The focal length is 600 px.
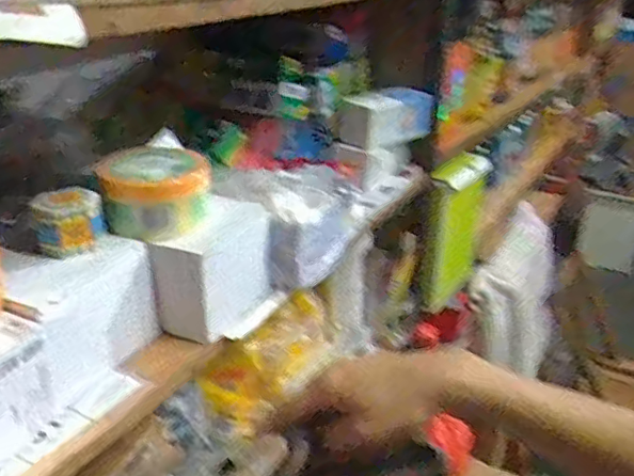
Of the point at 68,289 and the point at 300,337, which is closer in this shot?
the point at 68,289

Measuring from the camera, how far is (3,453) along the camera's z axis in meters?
0.405

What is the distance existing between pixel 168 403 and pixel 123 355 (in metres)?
0.110

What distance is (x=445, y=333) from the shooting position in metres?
1.285

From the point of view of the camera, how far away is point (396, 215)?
1085 millimetres

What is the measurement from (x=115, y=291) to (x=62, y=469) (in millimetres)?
135

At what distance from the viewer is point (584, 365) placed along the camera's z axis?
2.215 m

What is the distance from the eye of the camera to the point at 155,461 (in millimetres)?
508

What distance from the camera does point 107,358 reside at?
1.558ft

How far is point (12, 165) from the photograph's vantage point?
57.3 centimetres

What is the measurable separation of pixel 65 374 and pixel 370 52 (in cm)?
91.4

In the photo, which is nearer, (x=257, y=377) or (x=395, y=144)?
(x=257, y=377)

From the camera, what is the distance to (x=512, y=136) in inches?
91.74

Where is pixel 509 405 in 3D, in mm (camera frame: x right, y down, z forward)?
(122, 106, 380)

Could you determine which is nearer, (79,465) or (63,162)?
(79,465)

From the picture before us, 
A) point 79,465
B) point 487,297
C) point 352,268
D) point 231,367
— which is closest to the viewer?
point 79,465

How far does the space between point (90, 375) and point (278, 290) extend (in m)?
0.213

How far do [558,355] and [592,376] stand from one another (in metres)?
0.207

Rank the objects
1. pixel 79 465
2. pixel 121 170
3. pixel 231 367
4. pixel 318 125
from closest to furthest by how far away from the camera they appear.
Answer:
pixel 79 465
pixel 121 170
pixel 231 367
pixel 318 125

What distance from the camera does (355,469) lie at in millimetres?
416

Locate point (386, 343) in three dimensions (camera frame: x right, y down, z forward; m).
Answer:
(0.123, 0.185, 1.057)

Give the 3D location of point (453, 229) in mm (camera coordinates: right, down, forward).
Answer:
(287, -17, 1269)

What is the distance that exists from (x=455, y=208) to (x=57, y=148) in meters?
0.832
